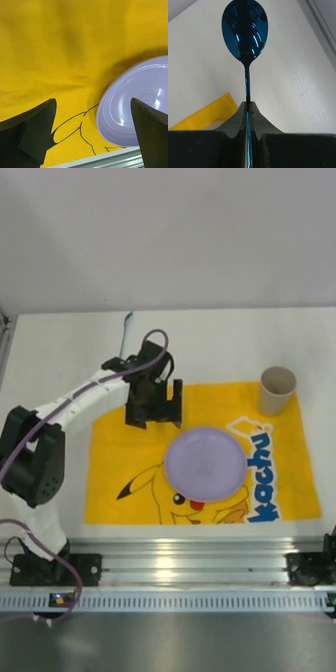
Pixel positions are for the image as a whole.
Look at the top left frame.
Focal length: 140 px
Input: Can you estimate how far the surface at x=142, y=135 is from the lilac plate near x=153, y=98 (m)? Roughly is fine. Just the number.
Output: 0.16
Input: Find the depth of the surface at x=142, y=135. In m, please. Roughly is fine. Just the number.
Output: 0.11
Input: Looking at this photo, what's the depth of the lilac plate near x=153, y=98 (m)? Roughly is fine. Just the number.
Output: 0.25
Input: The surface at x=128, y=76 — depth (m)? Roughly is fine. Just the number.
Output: 0.21
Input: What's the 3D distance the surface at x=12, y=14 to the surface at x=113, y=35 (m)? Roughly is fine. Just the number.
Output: 0.12
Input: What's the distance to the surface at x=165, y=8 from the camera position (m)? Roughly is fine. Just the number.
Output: 0.17
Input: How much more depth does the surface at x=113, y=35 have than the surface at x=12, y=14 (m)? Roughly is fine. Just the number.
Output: 0.03
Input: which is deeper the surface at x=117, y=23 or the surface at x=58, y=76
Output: surface at x=58, y=76
